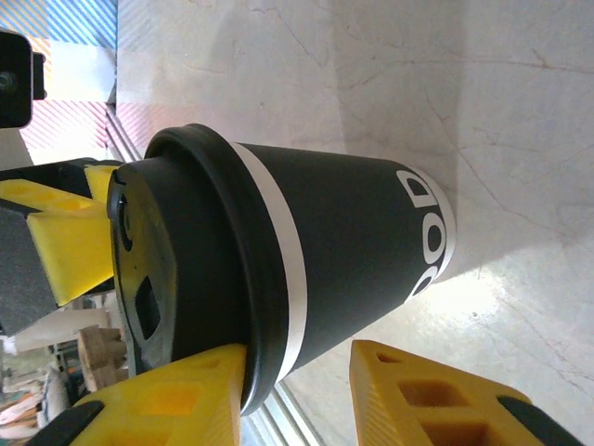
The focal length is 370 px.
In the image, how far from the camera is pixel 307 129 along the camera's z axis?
223mm

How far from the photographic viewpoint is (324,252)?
0.099 metres

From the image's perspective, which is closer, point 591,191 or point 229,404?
point 229,404

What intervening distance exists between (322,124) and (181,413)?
17.5 centimetres

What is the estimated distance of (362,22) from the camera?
18.0cm

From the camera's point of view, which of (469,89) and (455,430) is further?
(469,89)

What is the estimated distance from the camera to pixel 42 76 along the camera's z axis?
17.5 centimetres

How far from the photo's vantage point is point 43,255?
126mm

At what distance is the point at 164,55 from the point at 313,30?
239 mm

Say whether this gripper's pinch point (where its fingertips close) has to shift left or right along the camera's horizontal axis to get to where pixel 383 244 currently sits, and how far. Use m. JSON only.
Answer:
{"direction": "right", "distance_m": 0.028}

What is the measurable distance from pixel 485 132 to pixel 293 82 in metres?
0.125

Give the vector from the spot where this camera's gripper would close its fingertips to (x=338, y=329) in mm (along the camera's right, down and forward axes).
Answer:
(12, -4, 15)

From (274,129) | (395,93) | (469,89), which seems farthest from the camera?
(274,129)

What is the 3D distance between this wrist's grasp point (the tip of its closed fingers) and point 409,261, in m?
0.058

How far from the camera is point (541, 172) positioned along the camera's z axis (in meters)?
0.128

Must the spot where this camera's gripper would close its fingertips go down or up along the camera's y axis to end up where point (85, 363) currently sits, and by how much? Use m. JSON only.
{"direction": "down", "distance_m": 0.229}

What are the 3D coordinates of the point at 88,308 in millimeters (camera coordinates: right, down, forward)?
(-471, 195, 835)

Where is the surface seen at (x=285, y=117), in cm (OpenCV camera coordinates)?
(-0.5, -7.0, 23.8)

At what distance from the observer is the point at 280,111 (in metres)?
0.241

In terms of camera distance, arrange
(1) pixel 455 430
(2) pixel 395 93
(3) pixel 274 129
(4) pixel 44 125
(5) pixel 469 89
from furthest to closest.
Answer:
(4) pixel 44 125, (3) pixel 274 129, (2) pixel 395 93, (5) pixel 469 89, (1) pixel 455 430

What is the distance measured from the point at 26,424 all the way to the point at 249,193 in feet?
10.772

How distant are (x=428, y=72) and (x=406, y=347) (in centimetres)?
13.2

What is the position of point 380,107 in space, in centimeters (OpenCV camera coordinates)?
(4.3, -5.7, 17.9)

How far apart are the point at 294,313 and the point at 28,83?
172 mm

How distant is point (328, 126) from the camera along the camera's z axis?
20.9 centimetres

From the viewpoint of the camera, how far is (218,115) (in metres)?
0.308
